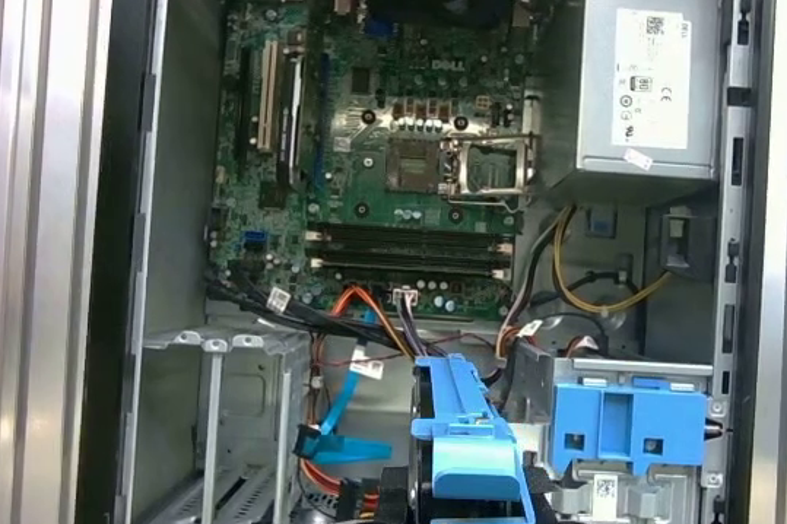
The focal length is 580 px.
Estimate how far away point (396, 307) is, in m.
0.433
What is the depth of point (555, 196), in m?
0.421
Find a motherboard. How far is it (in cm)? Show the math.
Pixel: (375, 162)
Edges: (217, 147), (530, 175)
Size in the image = √((530 − 217)² + (175 − 147)²) = 314 px
Actual size ≈ 24.8 cm
Depth = focal length × actual size / size in the image = 580 × 24.8 / 314 = 45.8 cm
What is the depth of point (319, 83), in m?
0.431
